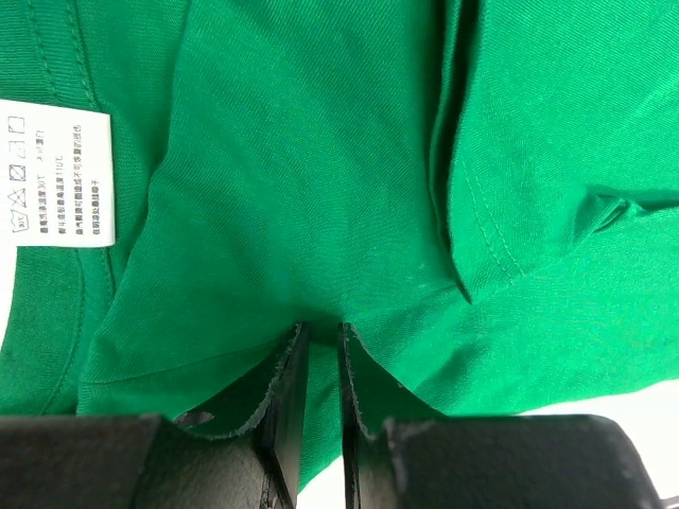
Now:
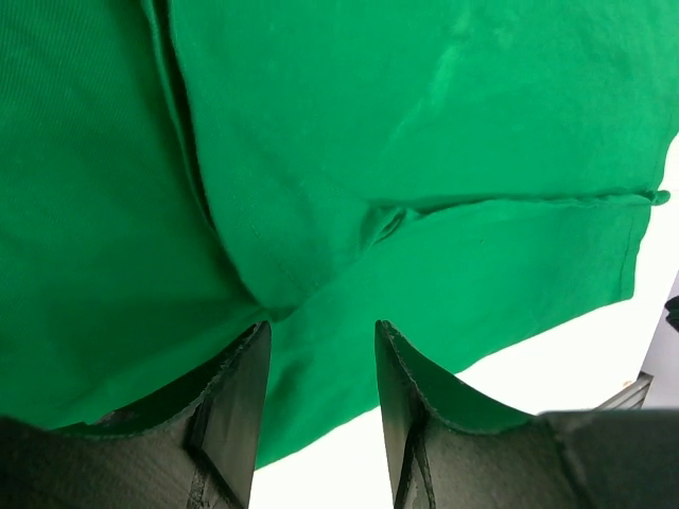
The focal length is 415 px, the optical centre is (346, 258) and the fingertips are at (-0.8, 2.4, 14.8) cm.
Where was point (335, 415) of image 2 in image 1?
[497, 408]
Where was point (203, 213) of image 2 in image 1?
[432, 179]
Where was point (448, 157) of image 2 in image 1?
out of view
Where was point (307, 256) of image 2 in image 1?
[518, 240]
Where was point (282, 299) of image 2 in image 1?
[484, 281]
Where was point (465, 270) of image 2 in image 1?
[672, 281]
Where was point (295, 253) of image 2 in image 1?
[506, 235]
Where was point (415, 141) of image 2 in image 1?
[660, 121]
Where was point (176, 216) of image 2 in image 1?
[403, 179]
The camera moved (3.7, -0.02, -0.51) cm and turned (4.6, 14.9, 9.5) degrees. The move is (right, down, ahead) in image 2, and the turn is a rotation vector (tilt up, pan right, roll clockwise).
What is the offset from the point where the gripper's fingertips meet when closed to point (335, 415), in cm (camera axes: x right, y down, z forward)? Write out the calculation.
In image 1: (497, 408)
Lens distortion: small
Without the rotation = (497, 408) rotated by (-4.6, -14.9, -9.5) degrees = (410, 418)
Parallax in x = 410 - 335 = 75 px
Pixels from centre = 410 - 346 = 64 px
Depth = (focal length * move right - pixels from centre * move ahead) / parallax = (415 * 3.7 - 64 * (-0.51)) / 75 = (1535.5 - (-32.64)) / 75 = 1568.14 / 75 = 20.9 cm
Right of the camera = (x - centre x) * depth / focal length = (335 - 346) * 20.9 / 415 = -0.6 cm
Down from the camera = (y - centre y) * depth / focal length = (415 - 258) * 20.9 / 415 = 7.9 cm
Offset = (right, down, depth) - fingertips = (-0.6, 7.9, 20.9) - (-0.8, 2.4, 14.8) = (0.2, 5.5, 6.1) cm
Is that point where the fingertips would close? no
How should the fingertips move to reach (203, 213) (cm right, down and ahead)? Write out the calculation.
In image 1: (432, 179)
Lens distortion: small
Without the rotation = (432, 179) rotated by (-4.6, -14.9, -9.5) degrees = (312, 210)
Parallax in x = 312 - 203 = 109 px
Pixels from centre = 312 - 346 = -34 px
Depth = (focal length * move right - pixels from centre * move ahead) / parallax = (415 * 3.7 - (-34) * (-0.51)) / 109 = (1535.5 - 17.34) / 109 = 1518.16 / 109 = 13.9 cm
Right of the camera = (x - centre x) * depth / focal length = (203 - 346) * 13.9 / 415 = -4.8 cm
Down from the camera = (y - centre y) * depth / focal length = (213 - 258) * 13.9 / 415 = -1.5 cm
Offset = (right, down, depth) - fingertips = (-4.8, -1.5, 13.9) - (-0.8, 2.4, 14.8) = (-4.0, -3.9, -0.9) cm
Is that point where the fingertips would close? no
